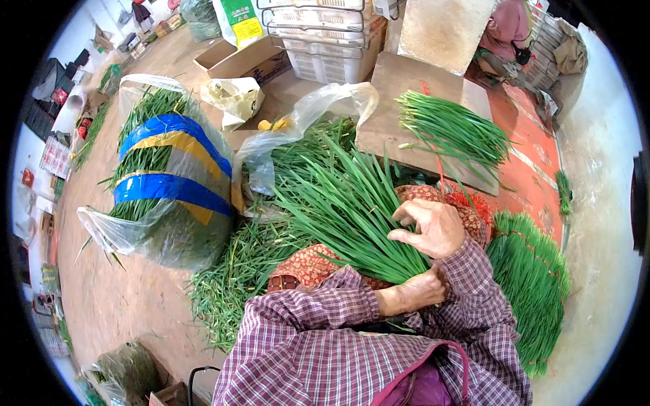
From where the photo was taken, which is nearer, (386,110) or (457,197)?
(386,110)

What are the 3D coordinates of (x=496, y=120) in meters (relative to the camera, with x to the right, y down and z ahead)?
(1.042, -0.528, 0.915)

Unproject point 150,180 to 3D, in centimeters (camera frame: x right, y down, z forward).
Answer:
(-42.8, -5.6, 35.2)

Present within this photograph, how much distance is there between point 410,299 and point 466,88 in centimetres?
66.9

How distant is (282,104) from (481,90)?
0.954 metres

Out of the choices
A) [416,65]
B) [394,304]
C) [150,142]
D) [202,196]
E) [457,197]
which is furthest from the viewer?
[457,197]

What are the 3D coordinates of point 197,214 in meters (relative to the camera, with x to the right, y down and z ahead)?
(-0.358, 0.027, 0.476)

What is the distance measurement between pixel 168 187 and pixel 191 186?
0.083 m

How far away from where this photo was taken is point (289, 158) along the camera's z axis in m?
0.673

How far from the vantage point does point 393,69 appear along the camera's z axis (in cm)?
53.8

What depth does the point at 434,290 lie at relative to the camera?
0.318 metres

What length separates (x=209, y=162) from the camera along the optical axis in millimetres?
539

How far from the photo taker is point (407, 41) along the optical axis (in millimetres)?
533

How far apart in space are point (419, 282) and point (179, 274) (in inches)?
40.72

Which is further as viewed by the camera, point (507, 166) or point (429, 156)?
point (507, 166)

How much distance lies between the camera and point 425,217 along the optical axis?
0.267 m

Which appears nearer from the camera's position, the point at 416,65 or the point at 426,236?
the point at 426,236

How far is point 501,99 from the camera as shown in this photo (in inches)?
36.58

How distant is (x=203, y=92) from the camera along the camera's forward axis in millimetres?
759

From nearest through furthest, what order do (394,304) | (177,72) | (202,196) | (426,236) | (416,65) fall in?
1. (426,236)
2. (394,304)
3. (202,196)
4. (416,65)
5. (177,72)

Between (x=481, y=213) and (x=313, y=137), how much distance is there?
30.95 inches

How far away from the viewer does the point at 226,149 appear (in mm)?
698

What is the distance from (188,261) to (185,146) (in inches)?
14.68
